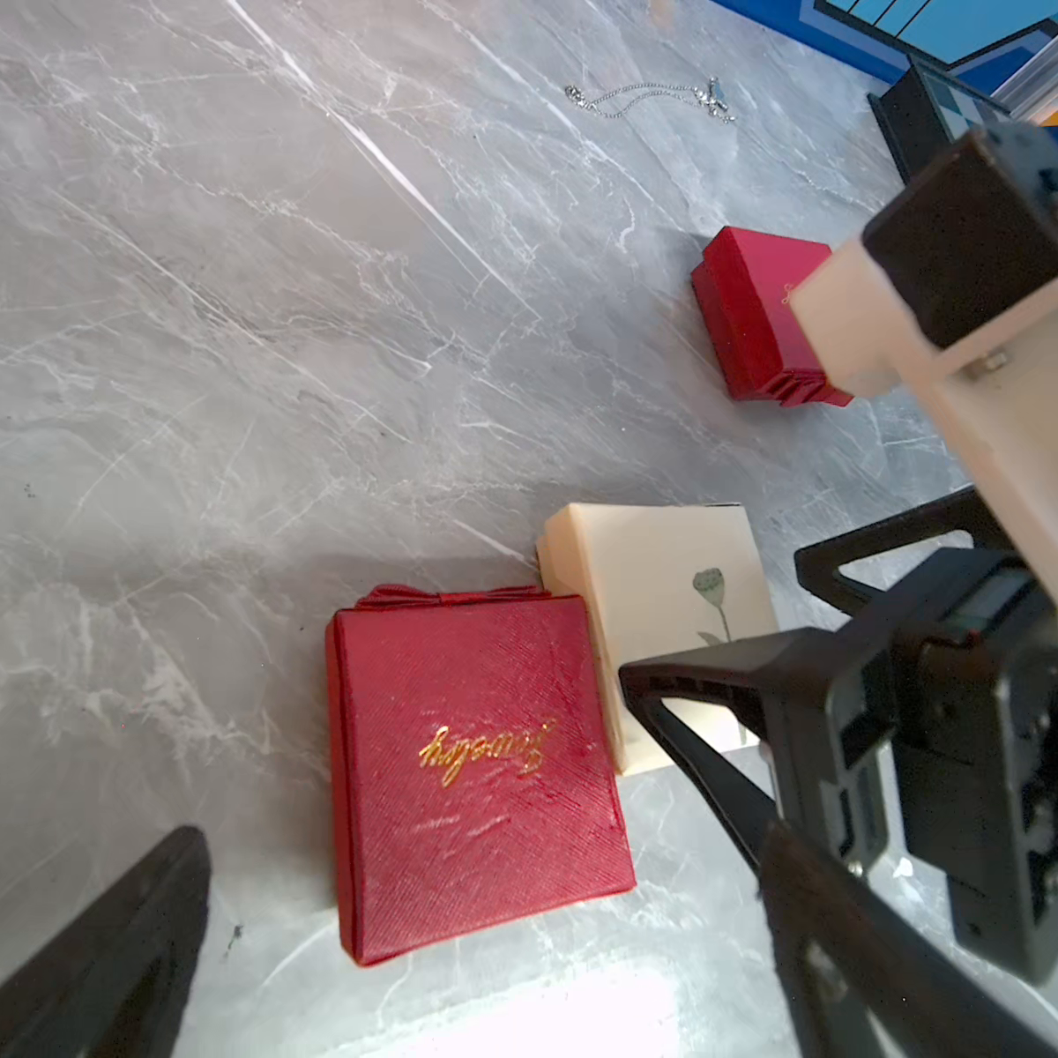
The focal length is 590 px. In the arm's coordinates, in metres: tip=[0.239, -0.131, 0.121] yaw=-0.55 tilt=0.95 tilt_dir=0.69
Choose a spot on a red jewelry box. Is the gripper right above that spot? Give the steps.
Red jewelry box: at (475, 799)
Spot straight below the gripper: (377, 829)
Offset right in the picture ≈ 0.028 m
Offset up in the picture ≈ 0.006 m
Picture right, in the arm's axes = (cos(yaw), sin(yaw)) = (cos(-0.55), sin(-0.55)) = (0.853, -0.523)
Picture up, in the arm's axes = (-sin(yaw), cos(yaw)) = (0.523, 0.853)
Move = offset right × picture right + offset up × picture up = 0.028 × (0.853, -0.523) + 0.006 × (0.523, 0.853) = (0.027, -0.010) m
New position = tip + move = (0.239, -0.131) + (0.027, -0.010) = (0.266, -0.141) m
Length of the move = √(0.027² + (-0.010)²) = 0.029 m
Lined up (within 0.02 m)? 0.029 ≥ 0.02, so no
